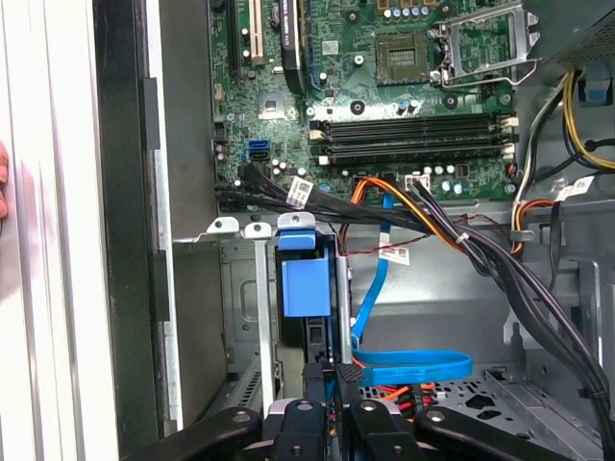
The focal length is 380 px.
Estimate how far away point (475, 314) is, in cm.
32.6
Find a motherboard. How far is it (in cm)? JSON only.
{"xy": [333, 95], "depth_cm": 31.4}
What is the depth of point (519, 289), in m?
0.218
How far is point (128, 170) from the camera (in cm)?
16.3
